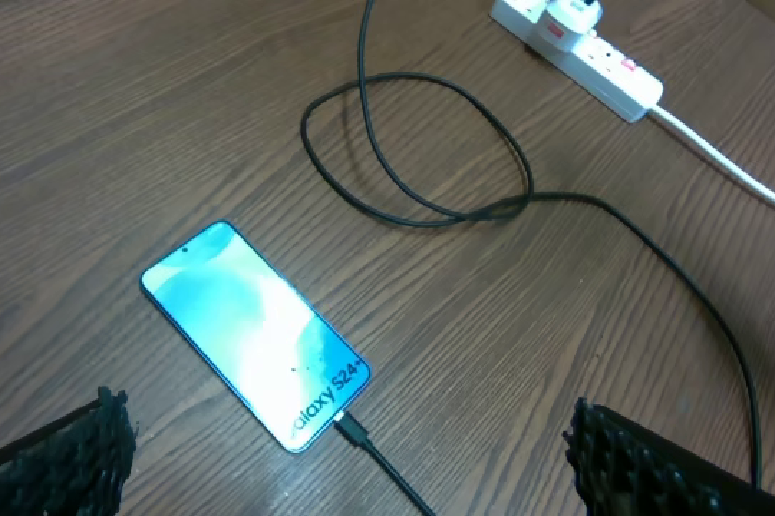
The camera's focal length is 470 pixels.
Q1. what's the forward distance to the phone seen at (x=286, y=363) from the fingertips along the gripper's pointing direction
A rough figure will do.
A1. 7 inches

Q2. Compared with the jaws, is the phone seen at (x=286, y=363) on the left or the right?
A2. Left

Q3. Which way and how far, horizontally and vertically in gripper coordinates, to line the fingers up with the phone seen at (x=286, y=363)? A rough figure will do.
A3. Left: 2 inches, down: 5 inches

